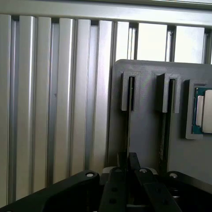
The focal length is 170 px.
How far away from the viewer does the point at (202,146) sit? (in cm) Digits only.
17.5
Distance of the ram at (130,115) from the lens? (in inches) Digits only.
6.1
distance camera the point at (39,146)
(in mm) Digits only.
185
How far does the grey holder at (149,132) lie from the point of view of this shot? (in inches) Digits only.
6.9
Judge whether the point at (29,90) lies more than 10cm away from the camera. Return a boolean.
True
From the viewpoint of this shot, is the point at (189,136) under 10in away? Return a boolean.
True
